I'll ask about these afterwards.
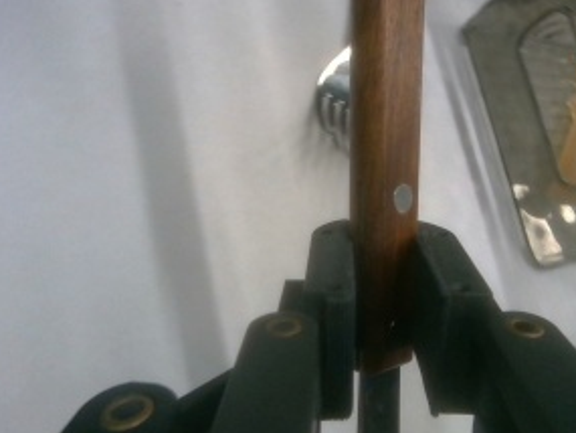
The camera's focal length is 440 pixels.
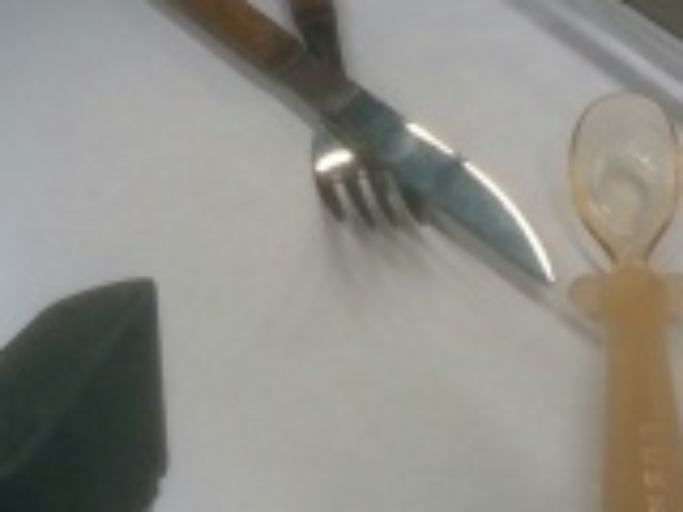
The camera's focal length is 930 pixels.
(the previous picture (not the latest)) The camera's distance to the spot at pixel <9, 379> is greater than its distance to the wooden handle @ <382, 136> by 5.1 centimetres.
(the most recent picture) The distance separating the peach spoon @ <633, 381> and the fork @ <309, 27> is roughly 15.0 centimetres.
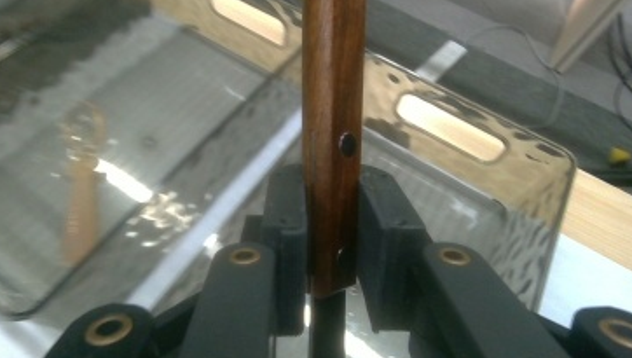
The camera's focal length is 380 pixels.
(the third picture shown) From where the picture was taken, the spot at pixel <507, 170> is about 28.4 centimetres away.
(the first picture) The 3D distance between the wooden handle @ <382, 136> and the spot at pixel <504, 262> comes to 16.7 centimetres.
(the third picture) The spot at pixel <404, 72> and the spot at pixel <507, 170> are 10.4 centimetres apart.
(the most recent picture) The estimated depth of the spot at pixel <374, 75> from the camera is 28.5 centimetres.
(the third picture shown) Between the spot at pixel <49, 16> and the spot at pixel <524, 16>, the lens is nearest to the spot at pixel <49, 16>.
